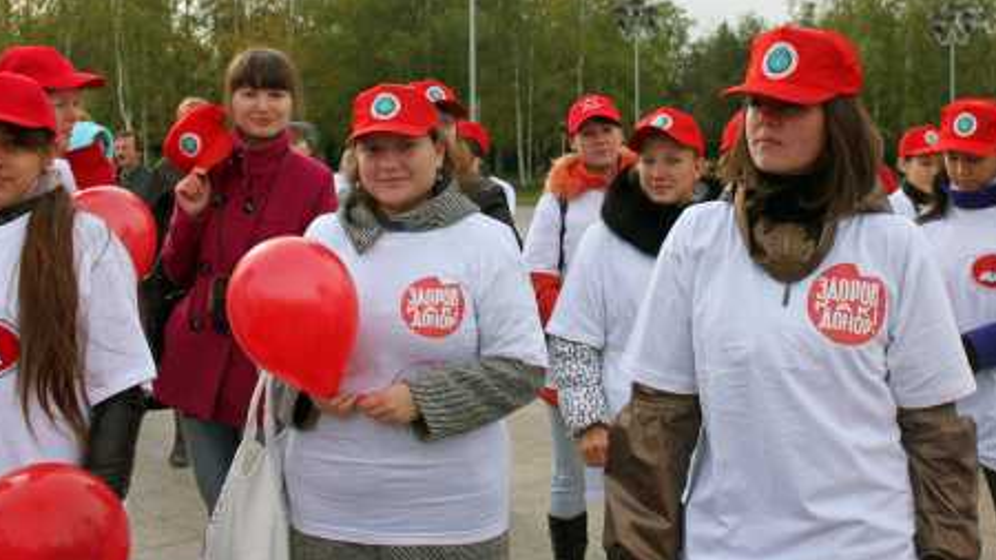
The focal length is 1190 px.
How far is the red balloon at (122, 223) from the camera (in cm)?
383.6
